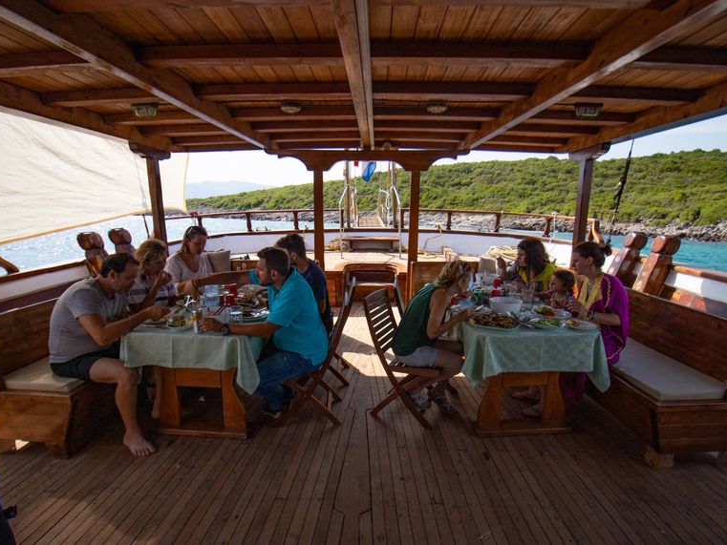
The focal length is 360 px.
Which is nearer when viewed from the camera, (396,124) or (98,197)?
(396,124)

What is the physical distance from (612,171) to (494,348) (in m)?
43.9

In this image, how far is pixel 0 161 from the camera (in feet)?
16.3

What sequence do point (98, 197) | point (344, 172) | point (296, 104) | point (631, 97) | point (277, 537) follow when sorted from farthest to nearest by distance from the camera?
point (344, 172) > point (98, 197) > point (296, 104) > point (631, 97) > point (277, 537)

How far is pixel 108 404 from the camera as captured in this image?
2.71m

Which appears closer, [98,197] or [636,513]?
[636,513]

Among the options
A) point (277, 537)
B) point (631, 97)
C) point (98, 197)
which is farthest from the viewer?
point (98, 197)

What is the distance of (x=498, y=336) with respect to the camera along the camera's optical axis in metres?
2.33

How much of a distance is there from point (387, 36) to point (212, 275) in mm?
2445

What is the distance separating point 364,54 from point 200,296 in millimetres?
2164

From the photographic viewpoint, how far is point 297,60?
7.76 feet

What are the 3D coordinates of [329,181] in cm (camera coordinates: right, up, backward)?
(-462, 1224, -4914)

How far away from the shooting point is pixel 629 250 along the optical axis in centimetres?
513

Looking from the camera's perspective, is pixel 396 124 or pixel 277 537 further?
pixel 396 124

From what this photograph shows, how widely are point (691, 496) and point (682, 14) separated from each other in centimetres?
253

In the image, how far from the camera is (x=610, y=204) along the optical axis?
32.1 meters

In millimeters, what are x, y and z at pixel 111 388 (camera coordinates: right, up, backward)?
(-1858, -859, -2722)

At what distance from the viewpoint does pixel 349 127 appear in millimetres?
4563

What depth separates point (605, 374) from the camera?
2456 millimetres

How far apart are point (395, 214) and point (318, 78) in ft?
28.7

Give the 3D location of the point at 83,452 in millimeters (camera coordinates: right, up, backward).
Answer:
(-1861, -1201, -2460)

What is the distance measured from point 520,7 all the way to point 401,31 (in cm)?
68

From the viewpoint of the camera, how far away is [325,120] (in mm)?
4503
